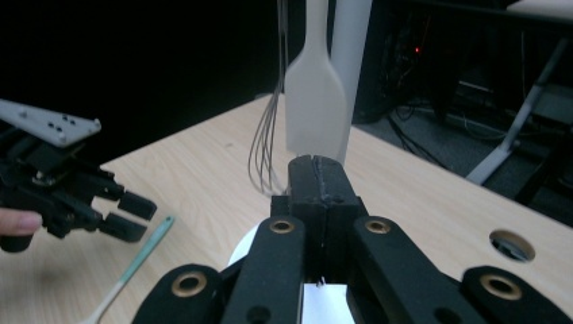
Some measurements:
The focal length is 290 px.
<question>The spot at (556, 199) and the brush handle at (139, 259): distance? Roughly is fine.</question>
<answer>1.62 m.</answer>
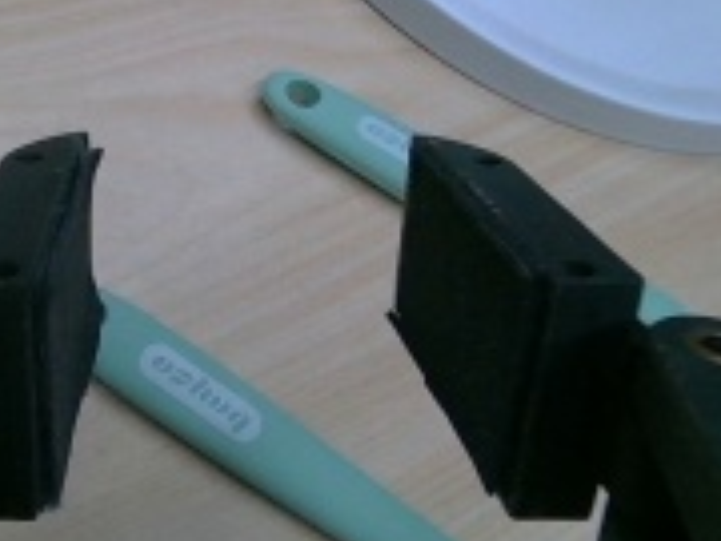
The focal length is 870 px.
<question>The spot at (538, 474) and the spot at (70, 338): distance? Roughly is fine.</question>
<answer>0.05 m.</answer>
